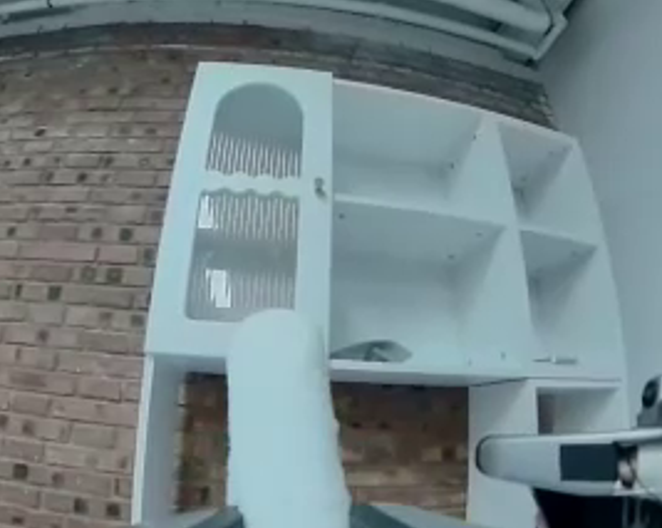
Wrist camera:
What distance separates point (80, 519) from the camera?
0.627 metres
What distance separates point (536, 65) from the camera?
1.541 metres
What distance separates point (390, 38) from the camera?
1.396 metres
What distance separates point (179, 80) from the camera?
1.125 metres
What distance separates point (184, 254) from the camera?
0.591 metres
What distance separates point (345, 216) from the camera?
0.758 metres
